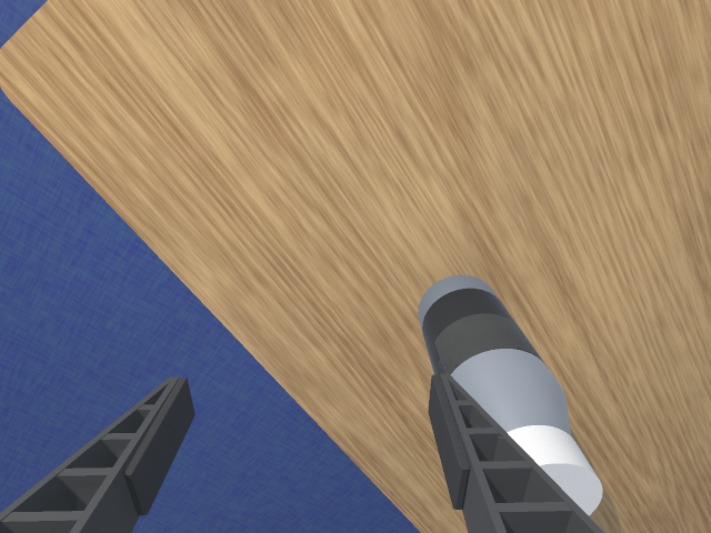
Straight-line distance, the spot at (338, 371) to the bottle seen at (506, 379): 11.4cm.
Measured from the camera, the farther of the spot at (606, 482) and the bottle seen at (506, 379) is the spot at (606, 482).
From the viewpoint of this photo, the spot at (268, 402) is 23.1cm away.
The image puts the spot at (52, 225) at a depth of 18.5cm.
